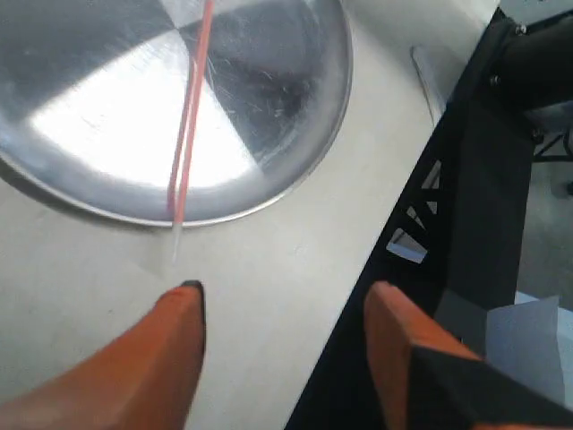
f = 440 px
Find out if the point at 229,227 is farther than 700mm from the camera
Answer yes or no.
No.
Find out if the point at 121,319 is farther than 100mm from the camera
Answer yes or no.
Yes.
Find out if the point at 66,195 is farther than 510mm from the camera
Answer yes or no.
No.
Find out if the point at 62,159 is farther than 110mm from the camera
Answer yes or no.
Yes.
Find out if the point at 163,332 is farther than 40mm from the camera
Answer yes or no.
Yes.
Find out if the point at 367,45 is farther than 440mm from the camera
Answer yes or no.
No.
Less than 570mm between the lens and the point at 122,46? Answer yes or no.
Yes.
